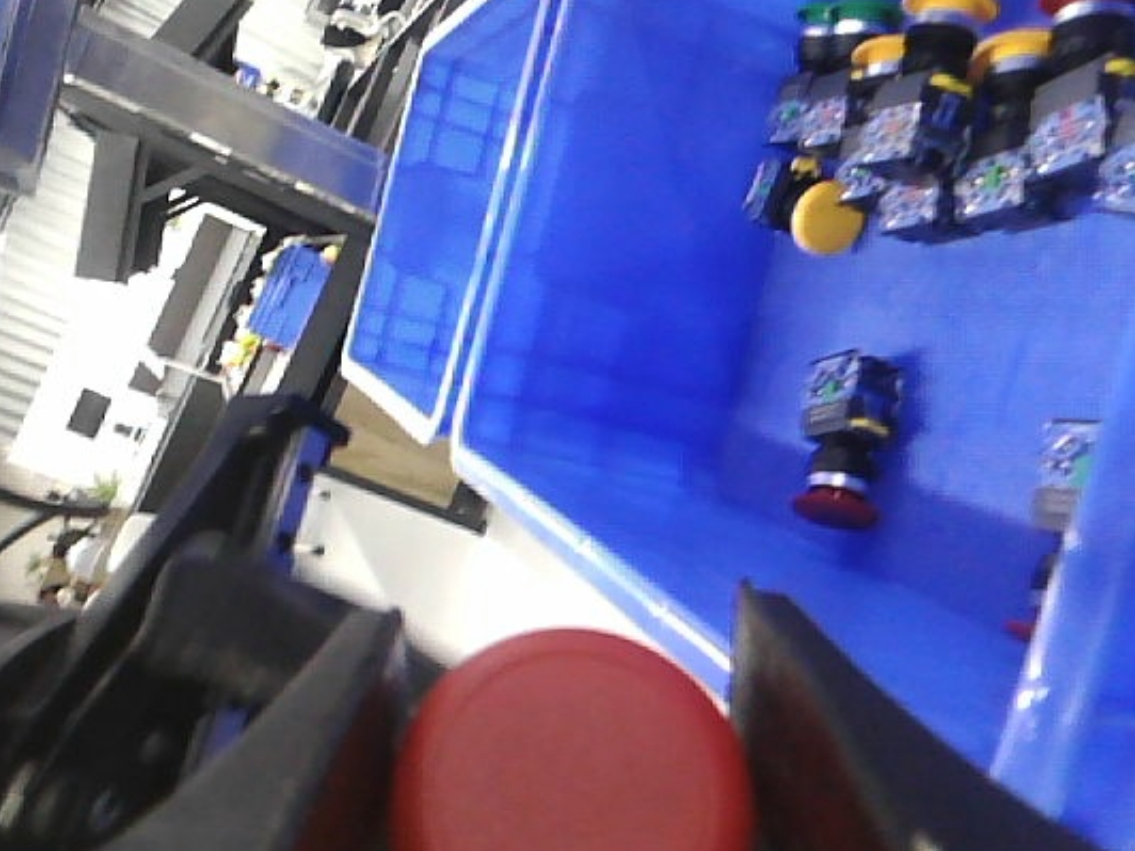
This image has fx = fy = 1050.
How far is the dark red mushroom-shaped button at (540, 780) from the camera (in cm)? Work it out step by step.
Physical size ~ 3.5 cm
Edge pixels: (395, 780), (747, 780)
Apparent size = 747 - 395 = 352 px
Distance = focal length * physical size / apparent size = 1050 * 3.5 / 352 = 10.4 cm
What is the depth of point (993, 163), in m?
0.428
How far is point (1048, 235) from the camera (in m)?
0.429
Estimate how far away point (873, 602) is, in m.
0.436
